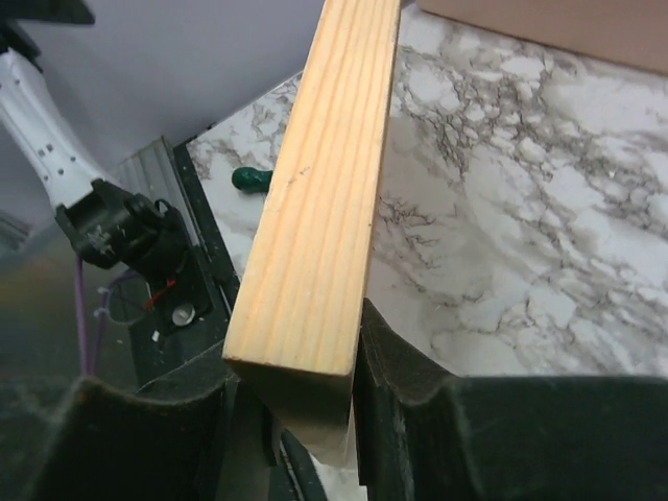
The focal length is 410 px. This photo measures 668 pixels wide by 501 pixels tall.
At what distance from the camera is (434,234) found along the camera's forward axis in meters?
0.444

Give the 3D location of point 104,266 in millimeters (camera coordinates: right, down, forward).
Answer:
(-251, 15, 441)

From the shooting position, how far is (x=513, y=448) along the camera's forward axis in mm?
30

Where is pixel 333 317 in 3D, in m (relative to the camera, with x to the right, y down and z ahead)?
(-0.001, 0.010, 0.064)

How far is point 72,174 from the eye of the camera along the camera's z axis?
0.429 meters

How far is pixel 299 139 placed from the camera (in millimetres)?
83

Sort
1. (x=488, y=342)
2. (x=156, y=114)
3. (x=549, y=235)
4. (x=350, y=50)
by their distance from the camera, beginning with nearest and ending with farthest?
(x=350, y=50), (x=488, y=342), (x=549, y=235), (x=156, y=114)

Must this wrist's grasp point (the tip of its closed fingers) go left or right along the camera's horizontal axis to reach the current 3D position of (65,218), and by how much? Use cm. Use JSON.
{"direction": "left", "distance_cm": 27.4}

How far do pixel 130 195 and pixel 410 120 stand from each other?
35.7 cm

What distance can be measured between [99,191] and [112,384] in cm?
22.5

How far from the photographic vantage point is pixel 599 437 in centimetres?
3.1

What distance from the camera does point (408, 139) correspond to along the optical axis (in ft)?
1.732

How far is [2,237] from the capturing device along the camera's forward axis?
0.671m

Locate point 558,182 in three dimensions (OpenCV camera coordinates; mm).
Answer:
(233, -74, 427)

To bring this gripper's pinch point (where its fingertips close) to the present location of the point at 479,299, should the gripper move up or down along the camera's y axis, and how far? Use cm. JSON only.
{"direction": "down", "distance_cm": 2.5}

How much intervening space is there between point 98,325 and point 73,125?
0.334 meters

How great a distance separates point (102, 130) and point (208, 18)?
0.250 m

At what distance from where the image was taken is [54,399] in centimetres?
3.3

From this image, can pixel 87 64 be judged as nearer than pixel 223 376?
No

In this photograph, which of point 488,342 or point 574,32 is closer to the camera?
point 488,342

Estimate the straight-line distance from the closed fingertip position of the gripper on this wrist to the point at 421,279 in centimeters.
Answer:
28.8

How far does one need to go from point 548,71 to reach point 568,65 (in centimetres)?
2.3

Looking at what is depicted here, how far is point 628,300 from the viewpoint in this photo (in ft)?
1.143

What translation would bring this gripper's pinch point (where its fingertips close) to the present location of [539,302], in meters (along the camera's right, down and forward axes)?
(0.191, 0.026, 0.223)

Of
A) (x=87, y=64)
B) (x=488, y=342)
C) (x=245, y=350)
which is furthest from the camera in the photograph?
(x=87, y=64)

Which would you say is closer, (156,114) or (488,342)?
(488,342)

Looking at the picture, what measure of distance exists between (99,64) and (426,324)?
0.598 m
